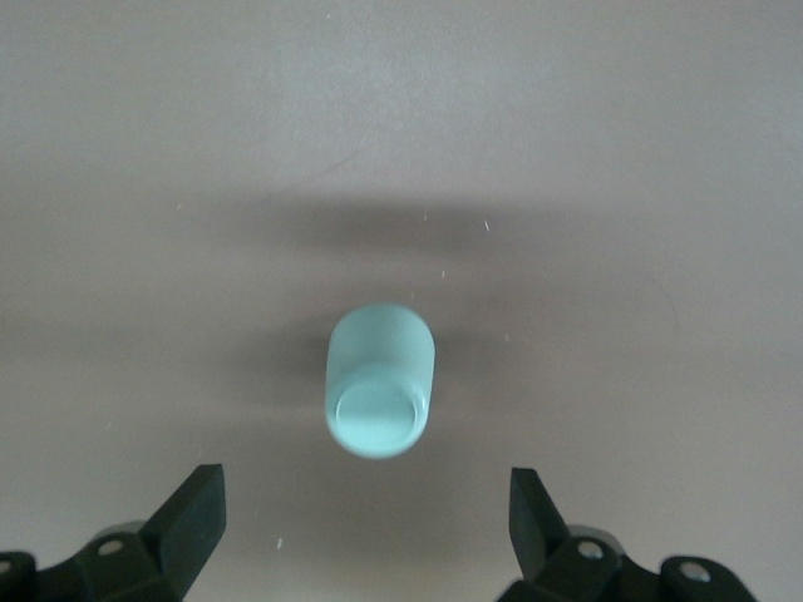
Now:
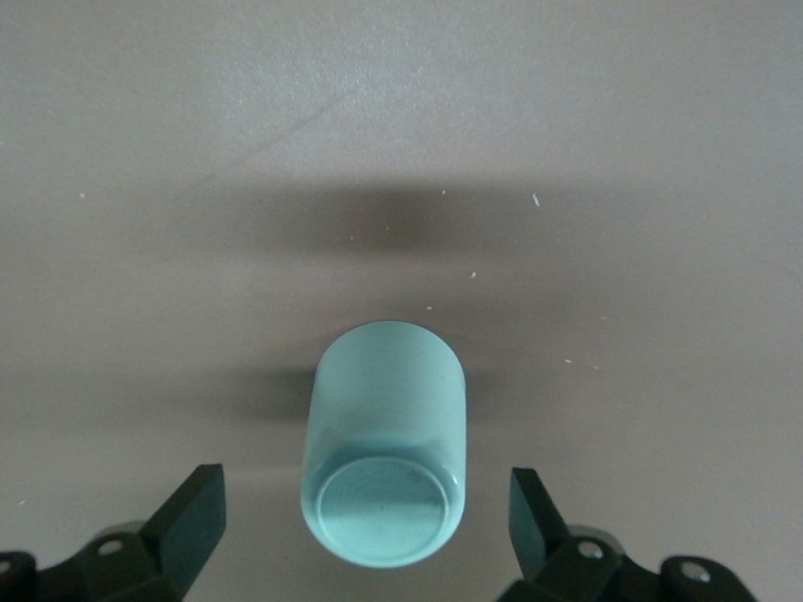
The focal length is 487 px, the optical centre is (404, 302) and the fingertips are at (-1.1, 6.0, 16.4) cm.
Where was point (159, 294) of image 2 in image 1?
[218, 277]
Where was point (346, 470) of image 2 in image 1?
[355, 390]
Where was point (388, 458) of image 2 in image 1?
[381, 381]
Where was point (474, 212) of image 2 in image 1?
[460, 228]
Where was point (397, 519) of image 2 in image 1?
[385, 420]
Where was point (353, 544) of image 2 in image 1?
[357, 437]
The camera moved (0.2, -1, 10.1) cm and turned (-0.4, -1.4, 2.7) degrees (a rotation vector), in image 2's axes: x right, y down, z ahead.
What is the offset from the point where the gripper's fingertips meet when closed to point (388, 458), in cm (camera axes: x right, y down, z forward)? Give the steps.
Same point in image 1: (381, 381)
Lens distortion: small
With the camera's turn undone = (381, 381) rotated by (0.4, 1.4, -2.7) degrees = (397, 378)
Shift in y = 378 − 458 = -80 px
Pixels from centre = 378 − 302 = 76 px
Depth = (focal length × move down − pixels from centre × move ahead) ÷ shift = (487 × (-1) − 76 × 10.1) ÷ (-80) = (-487 − 767.6) ÷ (-80) = -1254.6 ÷ (-80) = 15.7 cm
Right of the camera = (x − centre x) × depth ÷ focal length = (388 − 404) × 15.7 ÷ 487 = -0.5 cm
Down from the camera = (y − centre y) × depth ÷ focal length = (458 − 302) × 15.7 ÷ 487 = 5.0 cm
From the fingertips = (right, down, depth) − fingertips = (-0.5, 5.0, 15.7) − (-1.1, 6.0, 16.4) = (0.6, -1.0, -0.7) cm
Between the fingers? yes
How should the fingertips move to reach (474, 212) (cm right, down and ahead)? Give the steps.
Same point in image 1: (460, 228)
Lens distortion: small
With the camera's turn undone = (460, 228) rotated by (0.4, 1.4, -2.7) degrees = (469, 221)
Shift in y = 221 − 212 = 9 px, too small to triangulate
Depth ≈ 21.3 cm
Right of the camera = (x − centre x) × depth ÷ focal length = (474 − 404) × 21.3 ÷ 487 = 3.1 cm
Down from the camera = (y − centre y) × depth ÷ focal length = (212 − 302) × 21.3 ÷ 487 = -3.9 cm
From the fingertips = (right, down, depth) − fingertips = (3.1, -3.9, 21.3) − (-1.1, 6.0, 16.4) = (4.2, -9.9, 4.9) cm
Between the fingers? no
